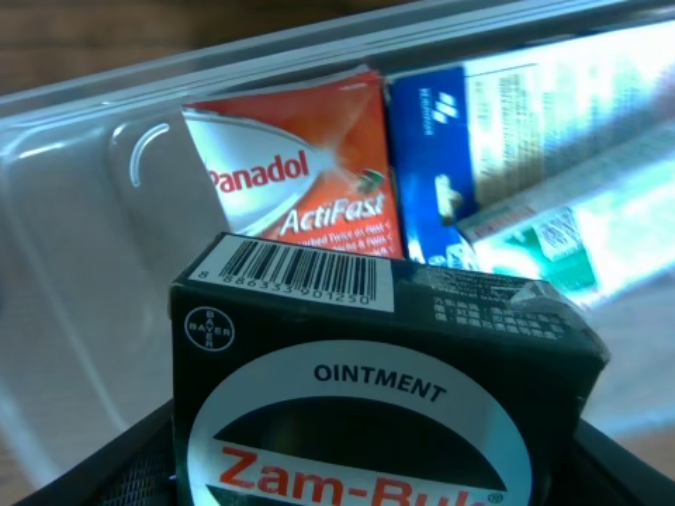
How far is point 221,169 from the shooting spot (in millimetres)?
164

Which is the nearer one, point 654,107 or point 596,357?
point 596,357

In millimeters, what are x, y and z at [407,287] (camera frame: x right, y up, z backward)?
(11, -5, -71)

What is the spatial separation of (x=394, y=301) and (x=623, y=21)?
0.173 meters

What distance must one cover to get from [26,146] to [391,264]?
188mm

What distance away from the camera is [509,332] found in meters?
0.062

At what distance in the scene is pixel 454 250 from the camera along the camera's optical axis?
19.0 cm

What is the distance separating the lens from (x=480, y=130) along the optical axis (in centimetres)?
17.3

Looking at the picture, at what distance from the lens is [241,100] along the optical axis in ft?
0.522

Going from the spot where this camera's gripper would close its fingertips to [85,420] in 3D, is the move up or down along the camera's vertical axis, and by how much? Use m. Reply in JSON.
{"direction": "down", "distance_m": 0.057}

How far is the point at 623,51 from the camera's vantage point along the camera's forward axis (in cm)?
16.7

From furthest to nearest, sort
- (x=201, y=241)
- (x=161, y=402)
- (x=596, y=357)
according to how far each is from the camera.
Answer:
1. (x=161, y=402)
2. (x=201, y=241)
3. (x=596, y=357)

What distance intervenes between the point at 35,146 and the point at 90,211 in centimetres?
3.3

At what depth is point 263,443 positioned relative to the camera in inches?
2.73

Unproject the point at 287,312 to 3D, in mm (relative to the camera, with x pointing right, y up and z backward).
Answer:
(-7, -8, -61)

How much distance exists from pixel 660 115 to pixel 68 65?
0.775ft

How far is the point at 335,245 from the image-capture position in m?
0.175

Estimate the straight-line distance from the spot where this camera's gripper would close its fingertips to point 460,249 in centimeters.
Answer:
11.3

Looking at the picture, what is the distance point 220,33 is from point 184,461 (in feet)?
0.540

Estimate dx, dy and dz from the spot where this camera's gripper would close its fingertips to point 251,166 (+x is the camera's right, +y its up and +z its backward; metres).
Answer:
(-0.032, 0.065, -0.070)

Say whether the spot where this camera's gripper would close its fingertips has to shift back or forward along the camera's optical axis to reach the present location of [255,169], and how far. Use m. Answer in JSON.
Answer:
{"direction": "forward", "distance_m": 0.070}

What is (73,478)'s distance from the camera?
0.061 m

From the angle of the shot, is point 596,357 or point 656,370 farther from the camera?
point 656,370

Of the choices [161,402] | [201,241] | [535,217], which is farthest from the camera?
[161,402]

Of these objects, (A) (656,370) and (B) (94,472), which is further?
(A) (656,370)

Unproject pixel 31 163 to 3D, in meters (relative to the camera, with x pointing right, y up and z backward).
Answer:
(-0.130, 0.038, -0.196)

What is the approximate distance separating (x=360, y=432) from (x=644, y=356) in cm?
25.7
